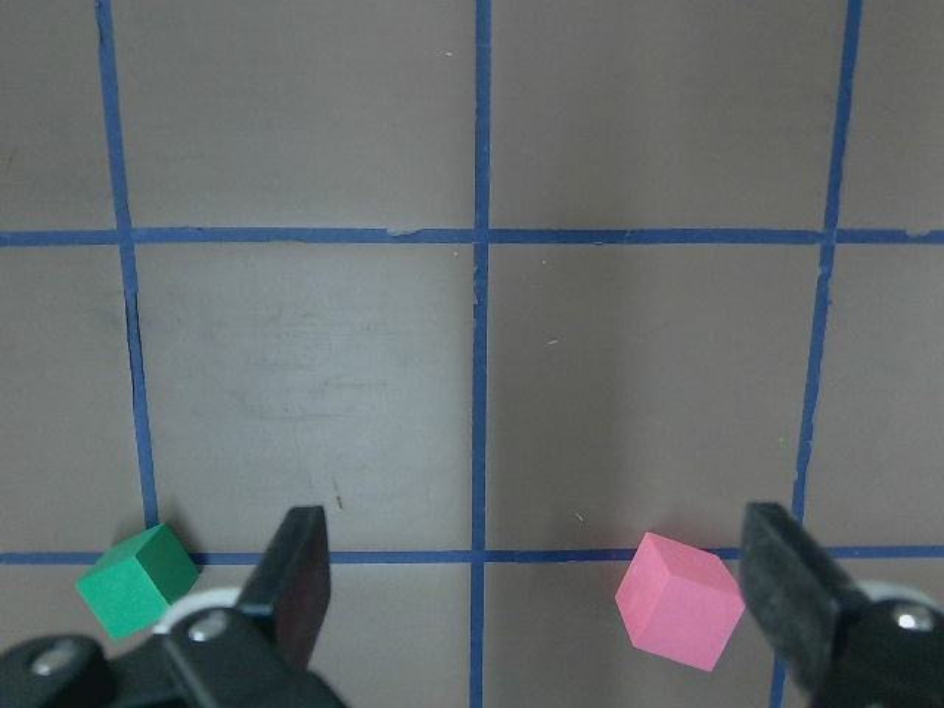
[INFO] the pink cube_width: 9 centimeters
[INFO] depth at the pink cube: 46 centimeters
